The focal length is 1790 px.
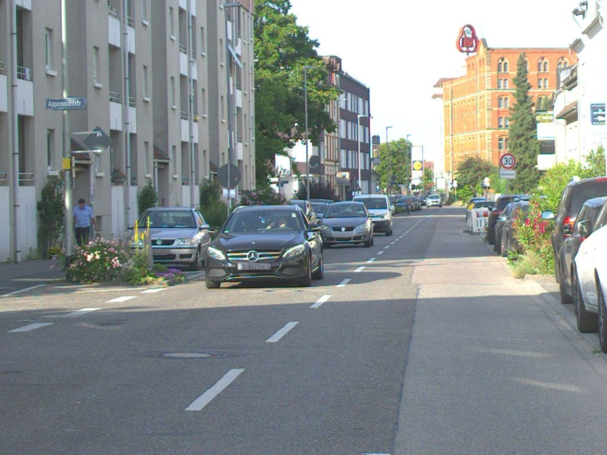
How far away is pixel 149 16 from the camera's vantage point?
63.3 m

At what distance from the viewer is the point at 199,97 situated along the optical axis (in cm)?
7620

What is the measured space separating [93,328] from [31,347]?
8.25ft

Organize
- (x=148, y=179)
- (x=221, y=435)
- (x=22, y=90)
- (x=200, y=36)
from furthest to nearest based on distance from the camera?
1. (x=200, y=36)
2. (x=148, y=179)
3. (x=22, y=90)
4. (x=221, y=435)

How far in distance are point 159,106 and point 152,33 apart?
275 centimetres

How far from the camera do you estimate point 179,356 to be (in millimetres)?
16812

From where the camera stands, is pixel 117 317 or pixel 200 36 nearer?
pixel 117 317

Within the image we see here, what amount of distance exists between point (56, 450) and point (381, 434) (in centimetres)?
208

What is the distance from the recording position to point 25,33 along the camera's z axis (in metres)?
45.0

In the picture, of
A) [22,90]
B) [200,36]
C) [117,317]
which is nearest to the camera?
[117,317]

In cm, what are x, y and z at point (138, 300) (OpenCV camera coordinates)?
(-244, 108, 2660)

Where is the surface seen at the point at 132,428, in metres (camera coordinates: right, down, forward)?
(-1.11, 1.30, 11.69)

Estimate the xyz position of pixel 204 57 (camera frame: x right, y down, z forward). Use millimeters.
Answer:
(-4215, -7177, 75976)

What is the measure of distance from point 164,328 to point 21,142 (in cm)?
2511

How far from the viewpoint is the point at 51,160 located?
157 feet

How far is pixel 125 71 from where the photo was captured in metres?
60.4

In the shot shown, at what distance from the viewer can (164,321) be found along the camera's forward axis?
21680 mm

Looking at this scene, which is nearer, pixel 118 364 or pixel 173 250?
pixel 118 364

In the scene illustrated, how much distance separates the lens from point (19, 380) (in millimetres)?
14847

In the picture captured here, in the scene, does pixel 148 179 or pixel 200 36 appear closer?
pixel 148 179

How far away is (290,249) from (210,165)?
4864cm

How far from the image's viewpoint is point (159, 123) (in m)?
64.4

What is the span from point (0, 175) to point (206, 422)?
102 ft
